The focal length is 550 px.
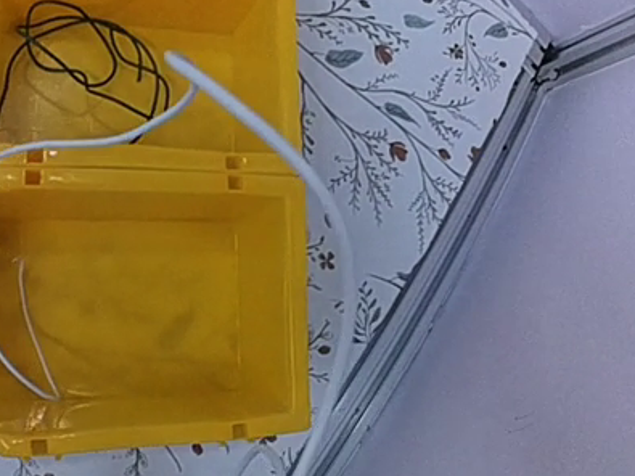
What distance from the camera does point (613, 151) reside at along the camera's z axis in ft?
1.223

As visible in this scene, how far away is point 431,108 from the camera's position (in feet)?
1.302

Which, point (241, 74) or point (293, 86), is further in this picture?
point (241, 74)

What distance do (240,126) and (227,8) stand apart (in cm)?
7.0

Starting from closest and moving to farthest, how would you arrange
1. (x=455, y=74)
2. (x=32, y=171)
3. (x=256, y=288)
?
1. (x=32, y=171)
2. (x=256, y=288)
3. (x=455, y=74)

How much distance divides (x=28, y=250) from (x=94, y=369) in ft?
0.242

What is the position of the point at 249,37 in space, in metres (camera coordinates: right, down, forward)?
(-0.037, -0.114, 0.295)

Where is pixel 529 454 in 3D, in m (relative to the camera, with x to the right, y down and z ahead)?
(0.115, 0.113, 0.262)

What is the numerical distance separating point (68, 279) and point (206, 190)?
0.102 m

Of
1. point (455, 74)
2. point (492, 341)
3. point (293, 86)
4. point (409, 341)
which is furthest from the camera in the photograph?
point (455, 74)

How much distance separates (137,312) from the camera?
0.287 meters

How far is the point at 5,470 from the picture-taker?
0.246 meters

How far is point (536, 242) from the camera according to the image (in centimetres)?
38.4

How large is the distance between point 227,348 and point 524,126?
332 mm

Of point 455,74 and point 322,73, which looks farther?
point 455,74

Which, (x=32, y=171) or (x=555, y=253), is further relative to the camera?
(x=555, y=253)

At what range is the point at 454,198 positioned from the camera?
39.5 centimetres

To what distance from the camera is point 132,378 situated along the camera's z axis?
281 mm

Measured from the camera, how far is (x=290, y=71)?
0.262 meters

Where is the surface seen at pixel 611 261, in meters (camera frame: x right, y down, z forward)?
(0.183, 0.013, 0.308)

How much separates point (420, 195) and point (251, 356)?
170mm

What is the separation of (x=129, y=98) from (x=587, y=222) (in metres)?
0.307

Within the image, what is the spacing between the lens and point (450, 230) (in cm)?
40.0
